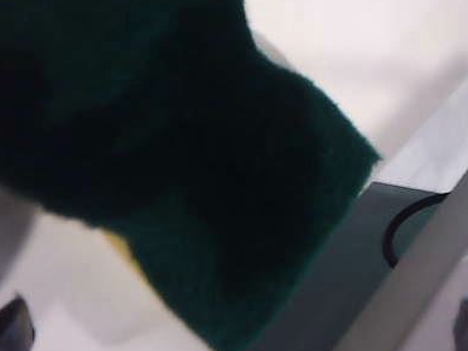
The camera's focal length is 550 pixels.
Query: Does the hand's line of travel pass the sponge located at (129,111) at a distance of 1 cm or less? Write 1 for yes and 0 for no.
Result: 0
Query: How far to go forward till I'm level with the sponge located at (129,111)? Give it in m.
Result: roughly 0.037 m
